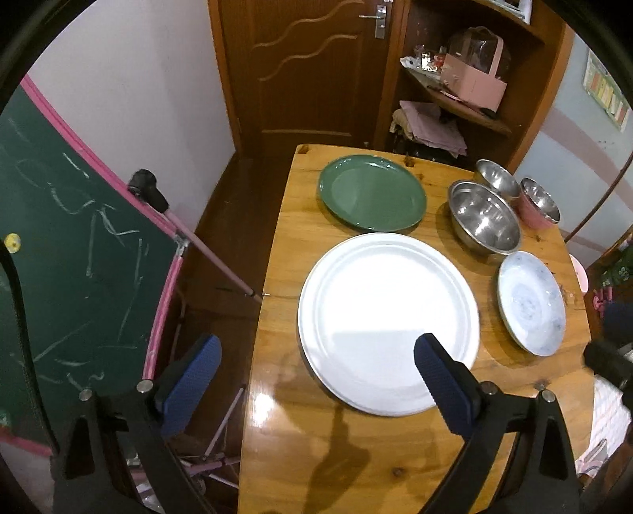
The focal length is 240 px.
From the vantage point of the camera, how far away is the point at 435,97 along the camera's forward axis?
574 mm

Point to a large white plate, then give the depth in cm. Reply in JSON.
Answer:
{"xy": [386, 316], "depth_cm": 28.3}

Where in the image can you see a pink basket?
(473, 81)

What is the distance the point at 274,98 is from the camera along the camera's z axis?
42.94 inches

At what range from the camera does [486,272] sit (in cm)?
31.5

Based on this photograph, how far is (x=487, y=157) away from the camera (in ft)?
2.31

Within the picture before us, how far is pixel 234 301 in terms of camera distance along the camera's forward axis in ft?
3.27

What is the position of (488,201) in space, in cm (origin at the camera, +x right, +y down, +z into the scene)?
(30.8, -11.9, 34.4)

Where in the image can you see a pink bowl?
(540, 204)

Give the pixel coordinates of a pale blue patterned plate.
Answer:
(530,303)

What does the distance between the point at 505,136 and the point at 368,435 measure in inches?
37.77

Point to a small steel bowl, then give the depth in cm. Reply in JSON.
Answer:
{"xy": [497, 178], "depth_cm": 37.2}

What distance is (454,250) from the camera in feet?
1.09

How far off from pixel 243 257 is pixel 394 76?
118.5cm

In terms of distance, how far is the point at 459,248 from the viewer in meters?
0.33

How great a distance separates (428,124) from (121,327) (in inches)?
48.88

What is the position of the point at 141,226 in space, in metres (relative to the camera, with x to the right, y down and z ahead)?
(-0.333, -0.079, 0.375)

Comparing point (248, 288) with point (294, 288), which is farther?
point (248, 288)

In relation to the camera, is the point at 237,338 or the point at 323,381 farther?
the point at 237,338

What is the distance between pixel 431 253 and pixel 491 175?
270 millimetres

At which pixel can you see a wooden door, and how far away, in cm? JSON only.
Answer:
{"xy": [300, 67], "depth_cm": 92.1}

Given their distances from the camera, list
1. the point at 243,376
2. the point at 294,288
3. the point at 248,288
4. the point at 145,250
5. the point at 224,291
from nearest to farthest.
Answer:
1. the point at 294,288
2. the point at 145,250
3. the point at 248,288
4. the point at 243,376
5. the point at 224,291

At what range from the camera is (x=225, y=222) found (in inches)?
47.16
